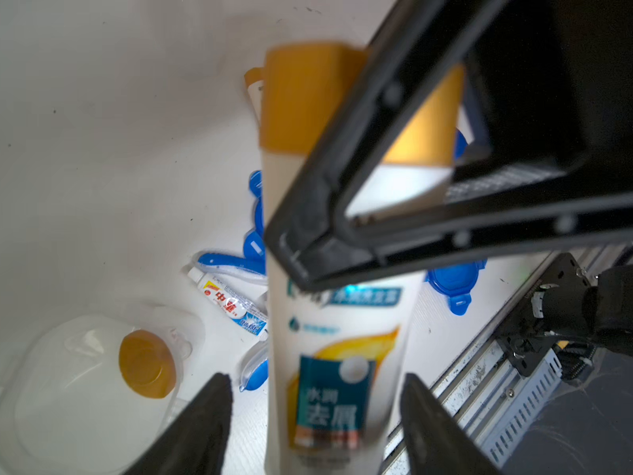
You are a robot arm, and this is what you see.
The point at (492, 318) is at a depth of 37.1 cm.
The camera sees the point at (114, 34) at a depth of 29.8 cm.
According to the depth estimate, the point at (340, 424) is 7.1 cm from the camera.
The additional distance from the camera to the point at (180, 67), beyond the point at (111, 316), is 5.7 cm.
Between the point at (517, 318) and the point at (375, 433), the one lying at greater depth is the point at (517, 318).
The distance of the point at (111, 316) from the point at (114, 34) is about 29.2 cm.
